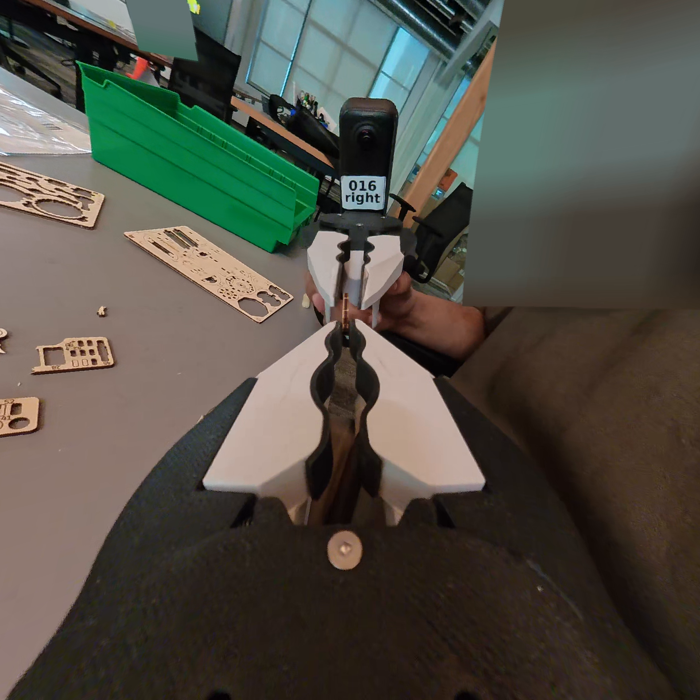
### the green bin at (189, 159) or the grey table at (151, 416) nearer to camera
The grey table.

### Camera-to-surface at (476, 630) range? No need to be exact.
4cm.

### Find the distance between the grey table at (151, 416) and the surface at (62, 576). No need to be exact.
8cm.

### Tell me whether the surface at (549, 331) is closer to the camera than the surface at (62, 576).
No.

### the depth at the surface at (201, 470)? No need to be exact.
7cm.

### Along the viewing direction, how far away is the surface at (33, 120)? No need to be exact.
40cm.

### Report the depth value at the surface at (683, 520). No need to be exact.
12cm.

